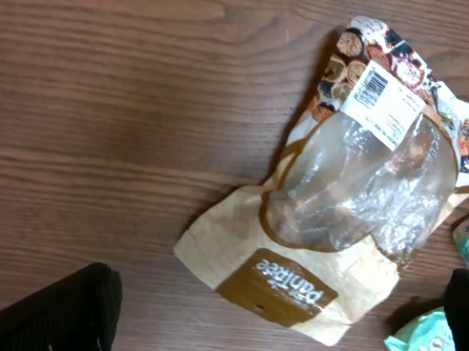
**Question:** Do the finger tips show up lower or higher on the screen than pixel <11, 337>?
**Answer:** higher

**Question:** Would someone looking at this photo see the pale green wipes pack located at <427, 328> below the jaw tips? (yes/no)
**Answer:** yes

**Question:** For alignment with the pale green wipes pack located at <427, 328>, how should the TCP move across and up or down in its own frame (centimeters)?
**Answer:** 11.5 centimeters to the right, 15.9 centimeters down

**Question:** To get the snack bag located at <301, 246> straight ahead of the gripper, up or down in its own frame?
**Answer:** down

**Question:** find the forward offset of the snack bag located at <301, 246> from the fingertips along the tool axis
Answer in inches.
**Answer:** about 4.1 inches

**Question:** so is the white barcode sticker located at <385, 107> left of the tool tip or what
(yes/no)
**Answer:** no

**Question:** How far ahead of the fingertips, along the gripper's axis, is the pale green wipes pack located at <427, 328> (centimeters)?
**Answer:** about 10.9 centimeters

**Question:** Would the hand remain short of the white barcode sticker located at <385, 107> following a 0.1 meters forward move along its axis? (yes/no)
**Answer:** yes

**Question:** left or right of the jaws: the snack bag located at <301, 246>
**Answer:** right

